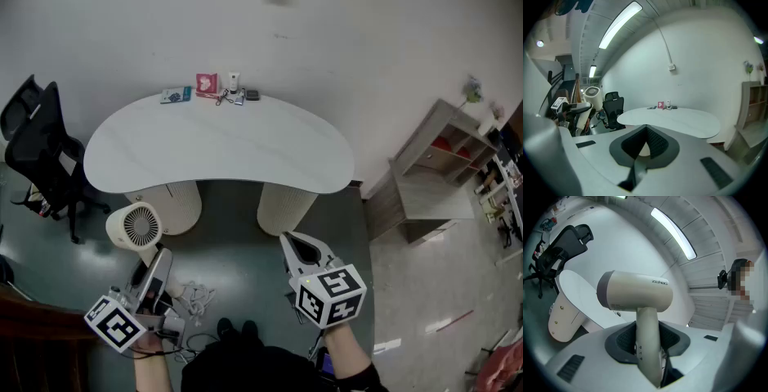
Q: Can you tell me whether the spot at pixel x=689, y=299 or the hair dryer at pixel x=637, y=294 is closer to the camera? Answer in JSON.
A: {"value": "hair dryer at pixel x=637, y=294"}
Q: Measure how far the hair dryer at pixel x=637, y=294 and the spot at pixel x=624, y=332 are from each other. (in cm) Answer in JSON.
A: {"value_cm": 5.9}
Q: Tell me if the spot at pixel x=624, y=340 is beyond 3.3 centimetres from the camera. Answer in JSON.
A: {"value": true}
